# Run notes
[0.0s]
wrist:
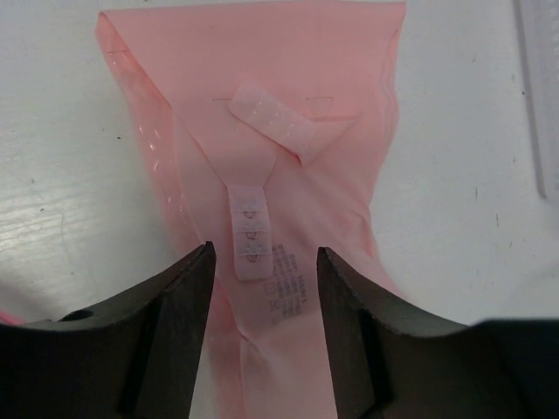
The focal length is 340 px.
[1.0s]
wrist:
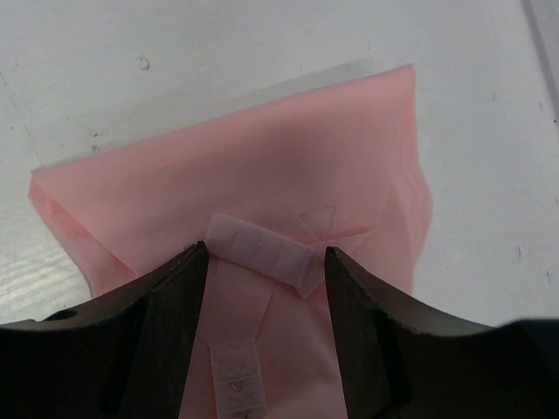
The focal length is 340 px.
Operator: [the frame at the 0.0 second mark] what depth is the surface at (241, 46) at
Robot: 18.6 cm.
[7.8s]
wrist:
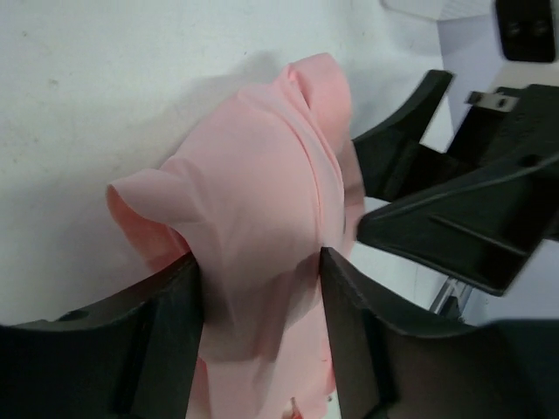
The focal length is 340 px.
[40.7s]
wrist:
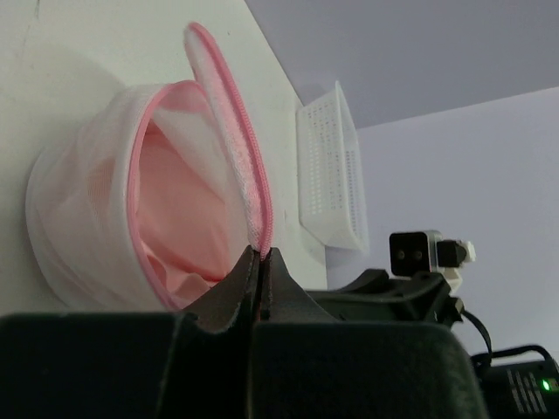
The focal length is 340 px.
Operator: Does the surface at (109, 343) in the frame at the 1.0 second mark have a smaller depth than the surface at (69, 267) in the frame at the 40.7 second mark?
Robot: Yes.
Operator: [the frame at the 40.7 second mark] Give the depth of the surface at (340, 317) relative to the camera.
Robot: 20.6 cm.
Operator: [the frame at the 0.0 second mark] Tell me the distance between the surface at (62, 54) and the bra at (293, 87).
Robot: 11.7 cm.
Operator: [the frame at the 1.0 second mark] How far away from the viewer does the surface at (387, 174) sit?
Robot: 19.1 cm.
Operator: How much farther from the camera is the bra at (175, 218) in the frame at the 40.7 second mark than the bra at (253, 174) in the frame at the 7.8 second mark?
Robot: 8.5 cm.
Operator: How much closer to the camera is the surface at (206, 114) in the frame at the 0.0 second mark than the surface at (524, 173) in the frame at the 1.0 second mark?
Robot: 7.8 cm.
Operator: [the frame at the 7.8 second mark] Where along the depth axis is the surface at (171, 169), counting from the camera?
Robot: 12.8 cm.
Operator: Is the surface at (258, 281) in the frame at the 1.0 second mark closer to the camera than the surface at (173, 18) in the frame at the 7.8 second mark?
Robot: Yes.
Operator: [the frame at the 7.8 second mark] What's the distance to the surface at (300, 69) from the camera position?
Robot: 18.2 cm.
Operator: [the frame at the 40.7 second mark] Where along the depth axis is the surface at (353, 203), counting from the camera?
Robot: 86.6 cm.
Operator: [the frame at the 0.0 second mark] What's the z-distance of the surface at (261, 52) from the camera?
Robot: 19.0 cm.
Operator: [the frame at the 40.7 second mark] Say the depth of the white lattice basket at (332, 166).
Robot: 65.9 cm.
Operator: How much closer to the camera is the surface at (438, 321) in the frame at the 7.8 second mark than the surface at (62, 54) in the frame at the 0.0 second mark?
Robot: 9.6 cm.
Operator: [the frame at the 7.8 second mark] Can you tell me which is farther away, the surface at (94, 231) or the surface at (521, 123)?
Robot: The surface at (521, 123).
